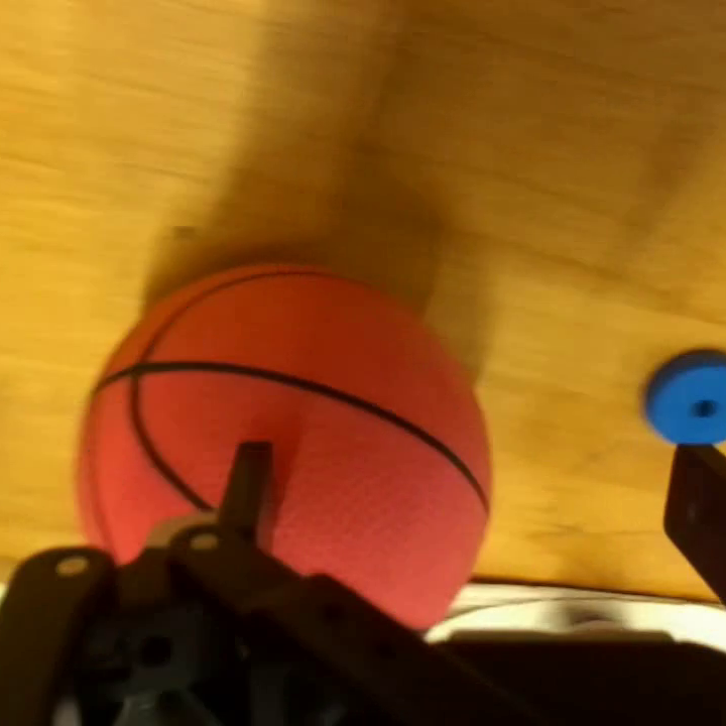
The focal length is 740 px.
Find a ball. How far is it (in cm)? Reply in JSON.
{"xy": [275, 356], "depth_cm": 18.0}
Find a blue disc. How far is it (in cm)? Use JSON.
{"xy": [701, 391], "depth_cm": 26.1}
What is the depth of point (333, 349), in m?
0.184
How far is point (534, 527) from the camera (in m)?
0.315
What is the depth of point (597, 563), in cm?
32.5
